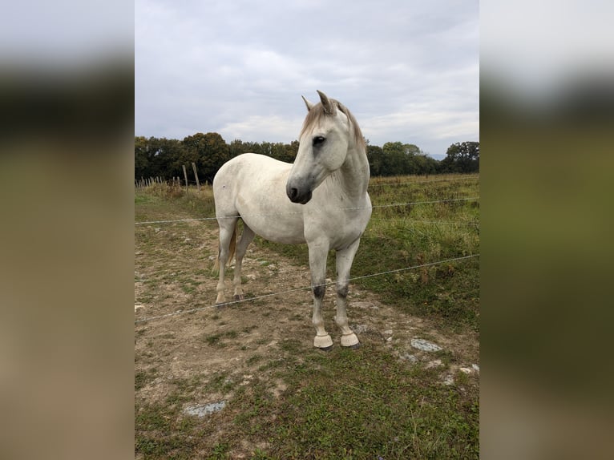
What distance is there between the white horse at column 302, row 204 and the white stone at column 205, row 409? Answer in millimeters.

1617 millimeters.

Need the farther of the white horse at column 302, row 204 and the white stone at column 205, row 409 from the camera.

The white horse.

